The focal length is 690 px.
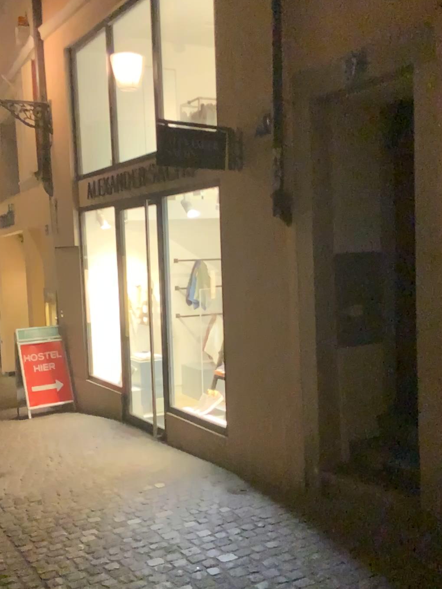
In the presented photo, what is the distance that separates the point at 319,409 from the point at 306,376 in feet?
0.80

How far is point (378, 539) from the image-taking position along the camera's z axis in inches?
158

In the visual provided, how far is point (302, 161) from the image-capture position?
4759 mm

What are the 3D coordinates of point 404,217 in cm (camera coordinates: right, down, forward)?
(130, -55, 492)

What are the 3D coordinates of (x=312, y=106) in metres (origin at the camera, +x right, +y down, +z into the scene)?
(0.62, -1.26, 4.68)

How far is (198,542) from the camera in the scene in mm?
4198

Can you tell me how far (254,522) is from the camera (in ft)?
14.6

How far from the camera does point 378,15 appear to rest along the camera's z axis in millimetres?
4040

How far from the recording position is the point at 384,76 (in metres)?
4.13

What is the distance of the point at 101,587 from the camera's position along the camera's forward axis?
3.64 m

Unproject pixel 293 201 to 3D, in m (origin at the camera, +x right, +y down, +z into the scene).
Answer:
(0.50, -0.65, 4.83)

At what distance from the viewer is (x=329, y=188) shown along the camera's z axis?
4774 millimetres

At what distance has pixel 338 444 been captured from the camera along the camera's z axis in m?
4.88
